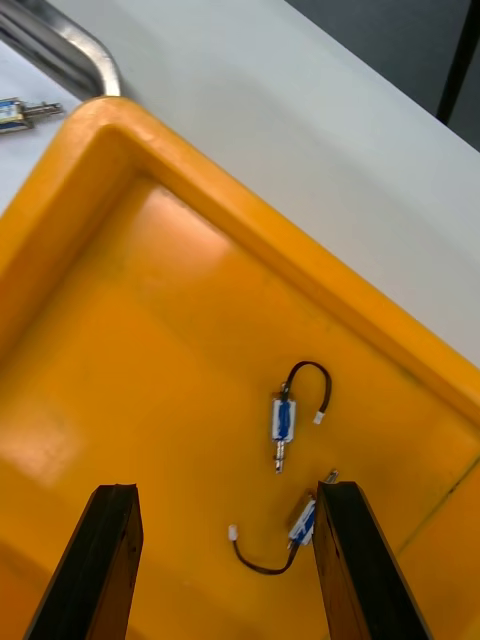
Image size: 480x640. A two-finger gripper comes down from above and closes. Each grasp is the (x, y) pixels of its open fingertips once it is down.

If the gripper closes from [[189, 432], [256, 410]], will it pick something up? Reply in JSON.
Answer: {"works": false, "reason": "misses"}

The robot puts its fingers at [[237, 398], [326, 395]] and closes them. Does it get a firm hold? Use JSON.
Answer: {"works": true}

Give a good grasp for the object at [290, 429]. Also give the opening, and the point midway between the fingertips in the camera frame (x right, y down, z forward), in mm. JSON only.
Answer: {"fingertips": [[255, 427], [307, 427]], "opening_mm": 35, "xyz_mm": [35, 80, 268]}

